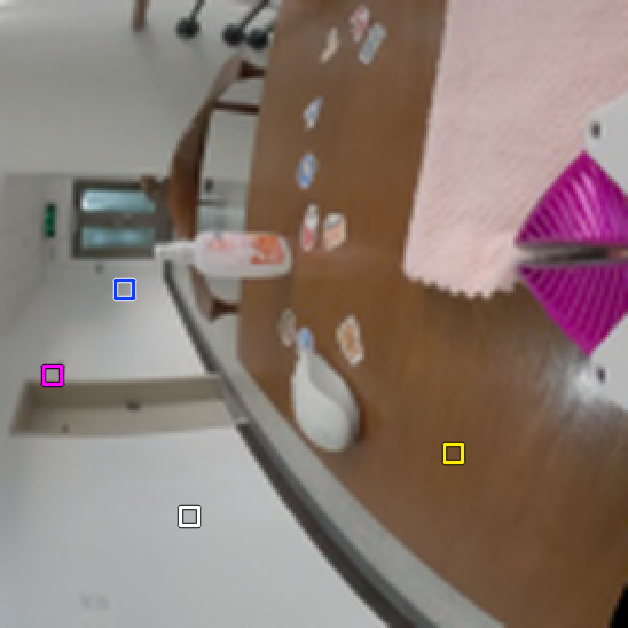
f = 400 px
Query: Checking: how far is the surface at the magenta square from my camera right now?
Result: ~3.200 metres
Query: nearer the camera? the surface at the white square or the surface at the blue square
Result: the surface at the white square
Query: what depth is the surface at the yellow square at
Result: ~0.244 metres
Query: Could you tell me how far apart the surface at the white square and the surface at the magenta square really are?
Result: ~2.193 metres
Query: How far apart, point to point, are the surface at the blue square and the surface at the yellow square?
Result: ~6.386 metres
